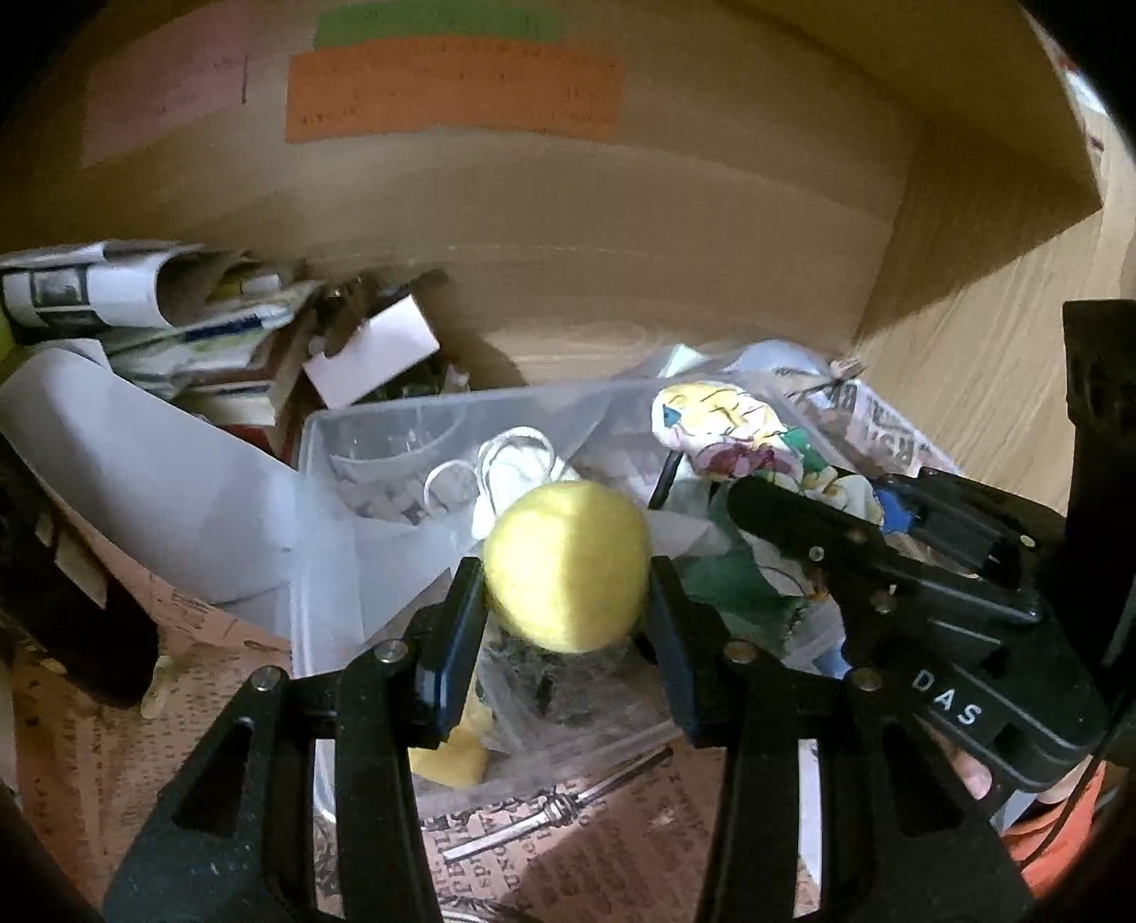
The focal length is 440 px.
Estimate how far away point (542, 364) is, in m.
0.33
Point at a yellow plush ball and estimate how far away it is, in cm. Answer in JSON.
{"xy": [566, 556], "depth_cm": 9.6}
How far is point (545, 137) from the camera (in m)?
0.21
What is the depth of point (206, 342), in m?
0.14
